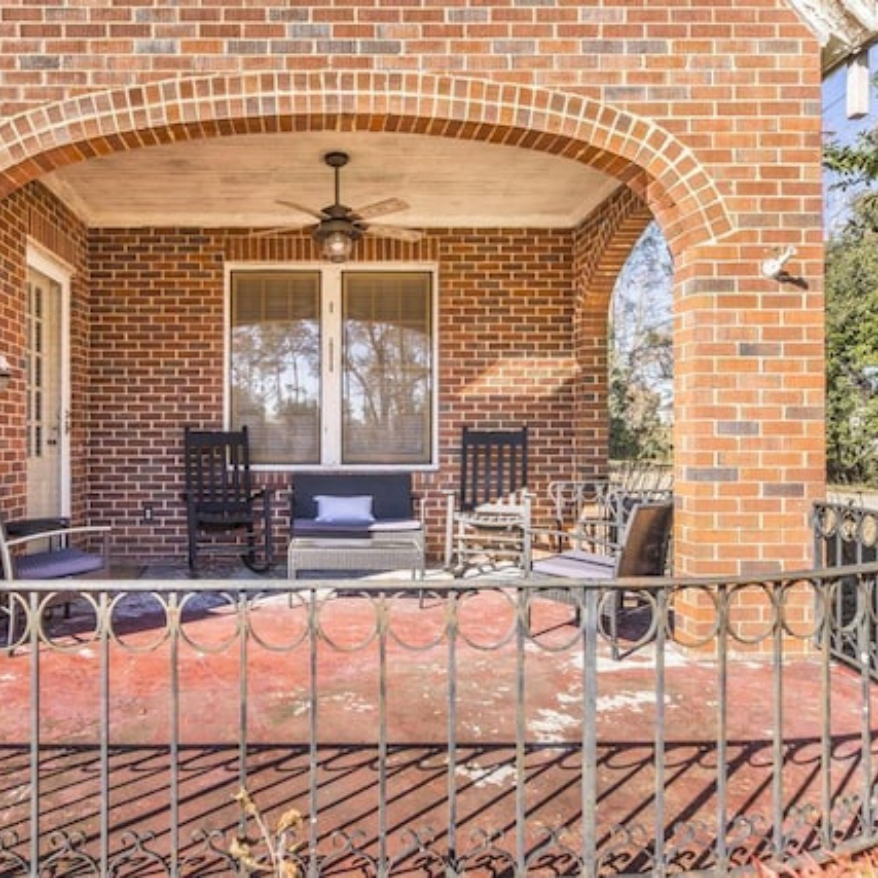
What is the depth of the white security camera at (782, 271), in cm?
374.6
